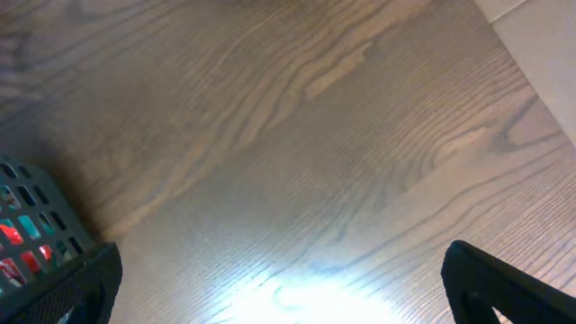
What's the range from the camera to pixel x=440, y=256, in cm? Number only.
40.9

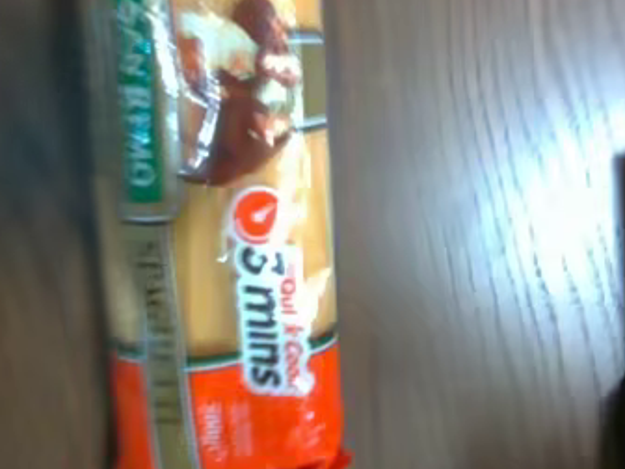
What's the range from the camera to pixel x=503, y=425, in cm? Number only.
26.2

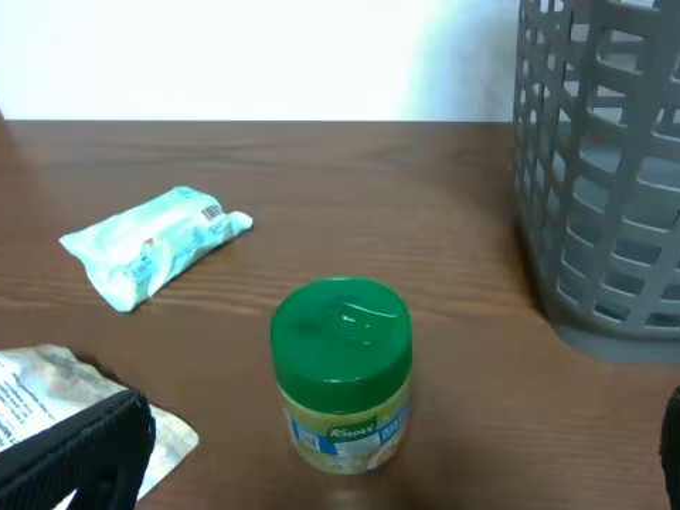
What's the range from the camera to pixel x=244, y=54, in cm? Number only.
58.4

